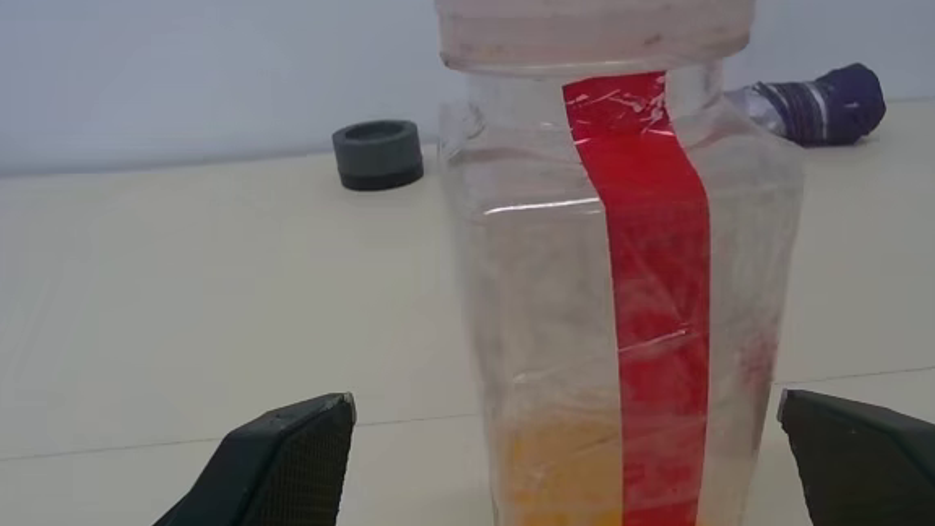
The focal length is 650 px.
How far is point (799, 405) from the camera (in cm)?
9.7
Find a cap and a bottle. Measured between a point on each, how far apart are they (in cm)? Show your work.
Cap: pixel (379, 151), depth ≈ 46.5 cm
Bottle: pixel (624, 444), depth ≈ 10.2 cm
Gap in the image plane ≈ 20.2 cm
Depth gap = 46.5 − 10.2 = 36.3 cm
Total distance = √(gap in the image plane² + depth gap²) = √(20.2² + 36.3²) = 41.5 cm
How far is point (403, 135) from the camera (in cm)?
47.1
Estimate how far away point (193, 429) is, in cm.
24.6
